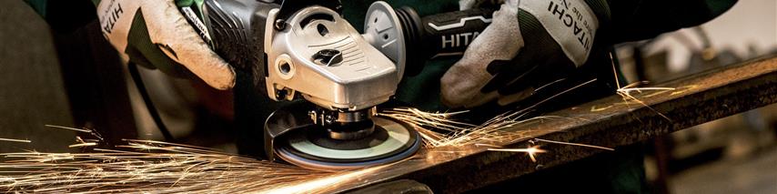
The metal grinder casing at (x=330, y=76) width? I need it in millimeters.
71
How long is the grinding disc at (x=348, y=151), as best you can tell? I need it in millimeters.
124
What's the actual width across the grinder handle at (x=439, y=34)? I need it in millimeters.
38
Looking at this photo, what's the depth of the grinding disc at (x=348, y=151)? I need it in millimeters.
1105
